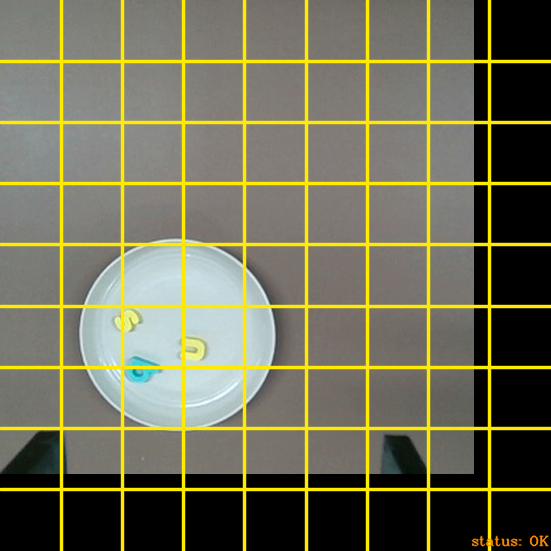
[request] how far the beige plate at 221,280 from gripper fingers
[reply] 39.3 cm
